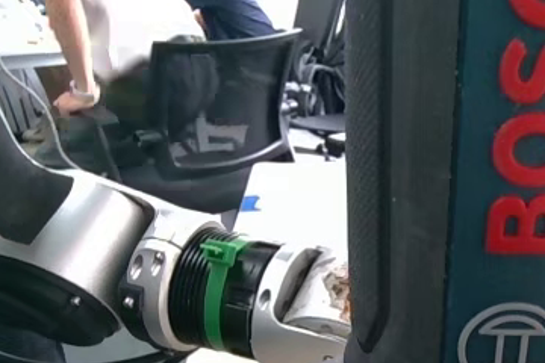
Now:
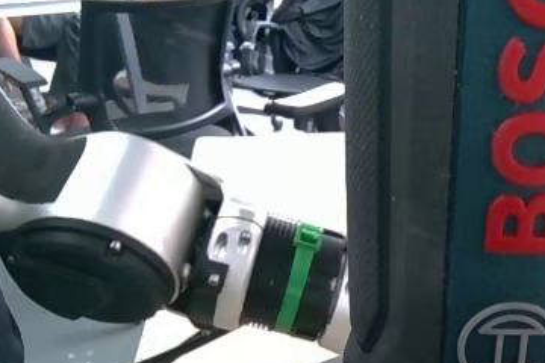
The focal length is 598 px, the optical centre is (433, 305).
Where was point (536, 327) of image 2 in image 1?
moved
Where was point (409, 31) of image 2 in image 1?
on the gripper
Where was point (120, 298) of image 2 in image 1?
moved
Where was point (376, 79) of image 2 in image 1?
on the gripper
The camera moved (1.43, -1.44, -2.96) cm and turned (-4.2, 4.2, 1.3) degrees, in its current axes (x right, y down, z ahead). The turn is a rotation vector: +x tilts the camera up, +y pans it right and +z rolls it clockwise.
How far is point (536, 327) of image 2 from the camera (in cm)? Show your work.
Same point in image 1: it moved, so can't triangulate
Depth ~ 6.4 cm
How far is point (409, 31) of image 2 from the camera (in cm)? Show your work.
Same point in image 1: it moves with the camera, so can't triangulate
Depth ~ 5.7 cm
